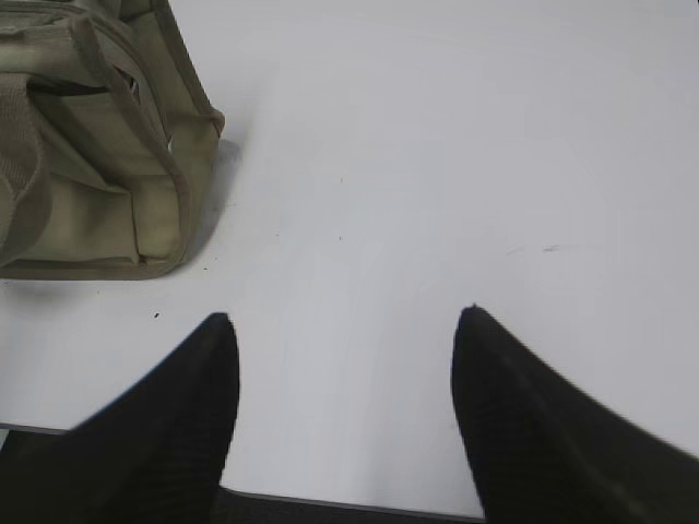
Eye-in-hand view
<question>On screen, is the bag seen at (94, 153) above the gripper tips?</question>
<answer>yes</answer>
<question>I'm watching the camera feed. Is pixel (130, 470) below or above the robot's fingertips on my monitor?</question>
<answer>below</answer>
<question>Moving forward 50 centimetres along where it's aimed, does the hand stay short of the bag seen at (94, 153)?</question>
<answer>no</answer>
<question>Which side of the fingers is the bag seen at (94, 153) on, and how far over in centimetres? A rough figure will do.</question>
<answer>left by 16 centimetres</answer>
